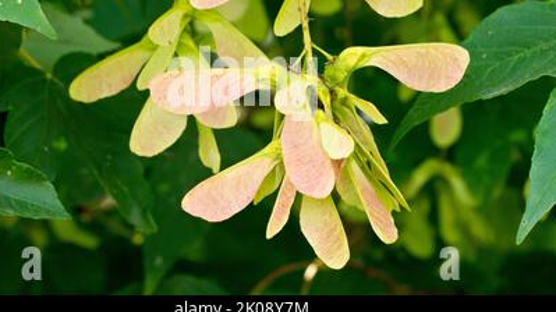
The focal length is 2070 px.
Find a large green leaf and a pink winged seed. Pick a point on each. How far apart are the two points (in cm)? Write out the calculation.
Large green leaf: pixel (73, 144), depth: about 70.6 cm
Pink winged seed: pixel (424, 64), depth: about 55.4 cm
Gap in the image plane: about 10.9 cm
Depth gap = 70.6 - 55.4 = 15.2 cm
Straight-line distance = sqrt(gap in the image plane^2 + depth gap^2) = sqrt(10.9^2 + 15.2^2) = 18.7 cm
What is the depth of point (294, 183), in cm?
53.5
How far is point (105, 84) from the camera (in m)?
0.631
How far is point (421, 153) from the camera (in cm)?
87.0
